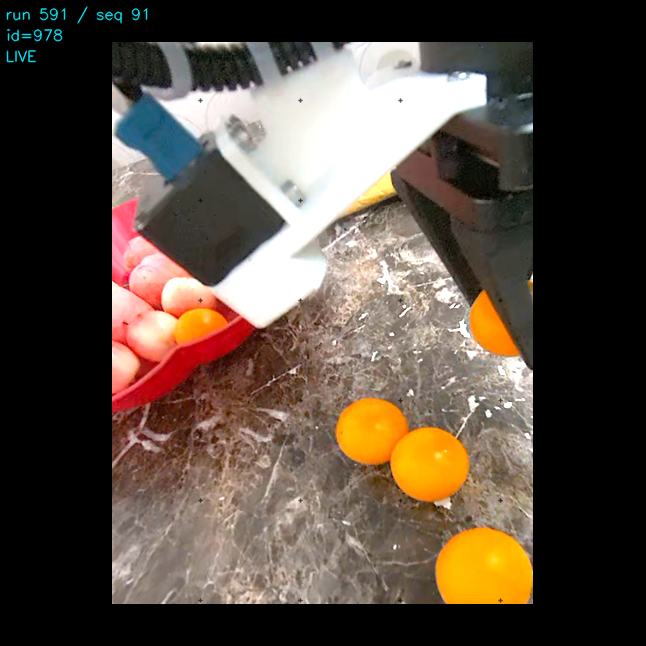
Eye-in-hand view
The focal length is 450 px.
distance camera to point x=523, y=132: 105 millimeters
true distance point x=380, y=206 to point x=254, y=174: 296 millimeters
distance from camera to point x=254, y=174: 132 millimeters
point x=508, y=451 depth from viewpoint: 203 millimeters
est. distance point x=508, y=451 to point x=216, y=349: 177 millimeters
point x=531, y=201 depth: 121 millimeters
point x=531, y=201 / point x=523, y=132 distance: 21 millimeters
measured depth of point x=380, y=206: 414 millimeters
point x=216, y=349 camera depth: 296 millimeters
